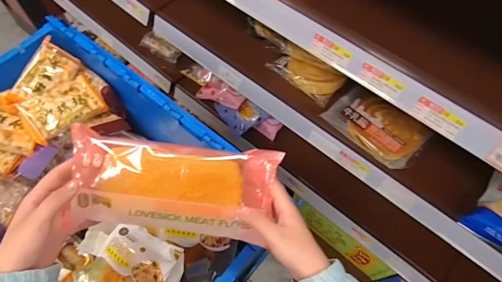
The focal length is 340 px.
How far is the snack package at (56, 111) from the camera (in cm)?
59.7
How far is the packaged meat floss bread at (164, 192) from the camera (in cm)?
38.9
